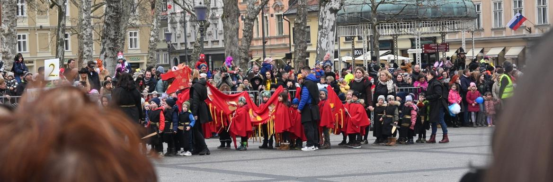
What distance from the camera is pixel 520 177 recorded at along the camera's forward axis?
1.08m

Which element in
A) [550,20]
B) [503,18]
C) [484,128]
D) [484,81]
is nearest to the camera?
[550,20]

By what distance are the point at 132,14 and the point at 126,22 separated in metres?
25.3

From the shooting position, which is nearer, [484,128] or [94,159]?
[94,159]

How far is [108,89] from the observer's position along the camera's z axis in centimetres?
1656

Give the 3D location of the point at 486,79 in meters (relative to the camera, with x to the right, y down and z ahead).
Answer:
(6.19, -0.33, 24.38)

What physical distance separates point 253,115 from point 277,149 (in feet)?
2.84

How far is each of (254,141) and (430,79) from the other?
427 centimetres

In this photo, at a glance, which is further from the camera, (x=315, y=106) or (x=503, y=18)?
(x=503, y=18)

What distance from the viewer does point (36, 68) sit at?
7438 cm

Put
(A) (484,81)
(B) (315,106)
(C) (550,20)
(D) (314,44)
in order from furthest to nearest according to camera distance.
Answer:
(D) (314,44) → (A) (484,81) → (B) (315,106) → (C) (550,20)

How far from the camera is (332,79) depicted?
20.7m

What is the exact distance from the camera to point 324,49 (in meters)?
29.5

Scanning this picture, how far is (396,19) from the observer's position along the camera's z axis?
35.7 metres

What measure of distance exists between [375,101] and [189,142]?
16.2 feet

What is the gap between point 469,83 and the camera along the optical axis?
2350 centimetres

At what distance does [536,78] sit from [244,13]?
245ft

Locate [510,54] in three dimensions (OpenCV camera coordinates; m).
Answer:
(15.92, -2.49, 56.22)

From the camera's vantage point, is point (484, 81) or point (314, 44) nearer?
point (484, 81)

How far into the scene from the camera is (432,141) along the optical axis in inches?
706

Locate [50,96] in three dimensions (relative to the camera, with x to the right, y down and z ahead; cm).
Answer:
(-37, 1, 134)

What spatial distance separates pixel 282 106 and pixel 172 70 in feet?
8.30

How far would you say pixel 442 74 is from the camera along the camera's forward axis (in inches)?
909
